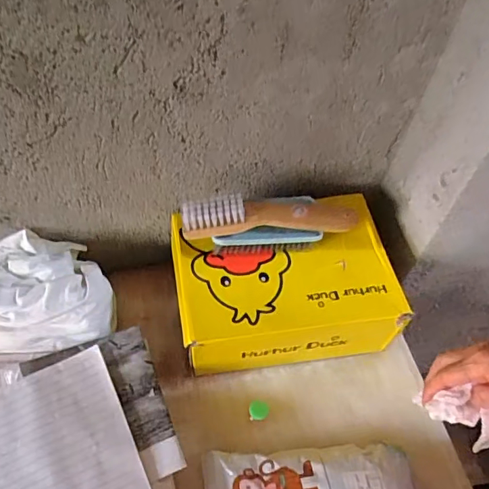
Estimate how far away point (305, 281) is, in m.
0.541
